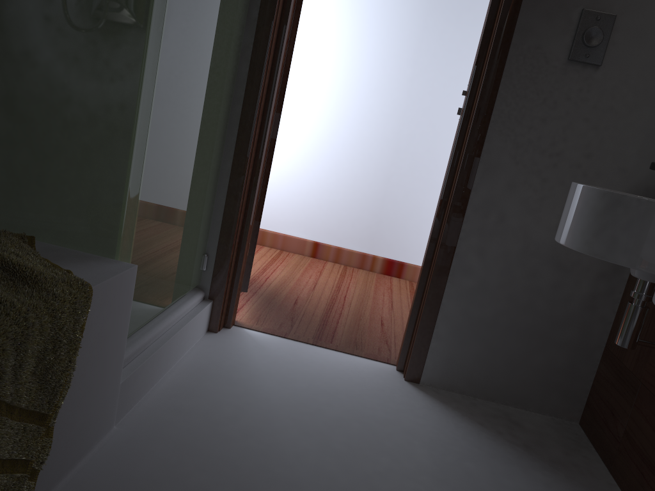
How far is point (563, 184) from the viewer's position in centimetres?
197

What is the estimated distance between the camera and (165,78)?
1.45 meters

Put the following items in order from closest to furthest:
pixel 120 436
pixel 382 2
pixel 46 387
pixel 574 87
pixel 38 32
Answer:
pixel 46 387, pixel 38 32, pixel 120 436, pixel 574 87, pixel 382 2

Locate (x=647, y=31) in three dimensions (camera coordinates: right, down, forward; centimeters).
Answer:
(104, -70, 185)

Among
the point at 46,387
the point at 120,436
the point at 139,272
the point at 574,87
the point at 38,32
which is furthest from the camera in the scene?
the point at 574,87

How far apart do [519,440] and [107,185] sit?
4.96 feet

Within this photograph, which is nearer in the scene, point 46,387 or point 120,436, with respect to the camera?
point 46,387

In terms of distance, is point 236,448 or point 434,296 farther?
point 434,296

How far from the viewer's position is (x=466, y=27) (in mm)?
3379

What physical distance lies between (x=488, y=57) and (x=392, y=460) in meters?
1.34

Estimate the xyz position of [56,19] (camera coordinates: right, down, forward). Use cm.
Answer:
(-63, -52, 132)

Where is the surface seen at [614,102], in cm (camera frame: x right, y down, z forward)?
(96, -48, 190)

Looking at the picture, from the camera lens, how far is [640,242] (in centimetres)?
134

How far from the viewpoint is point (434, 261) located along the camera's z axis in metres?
2.09

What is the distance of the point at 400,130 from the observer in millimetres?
3538

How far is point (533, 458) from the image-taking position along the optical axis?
180 centimetres

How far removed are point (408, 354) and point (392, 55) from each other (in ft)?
6.63

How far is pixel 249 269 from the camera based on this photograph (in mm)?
2339

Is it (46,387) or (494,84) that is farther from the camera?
(494,84)

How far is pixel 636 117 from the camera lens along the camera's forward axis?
74.7 inches

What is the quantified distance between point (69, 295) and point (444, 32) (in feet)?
9.68

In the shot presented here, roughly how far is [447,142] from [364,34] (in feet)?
2.73

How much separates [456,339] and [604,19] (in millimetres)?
1194
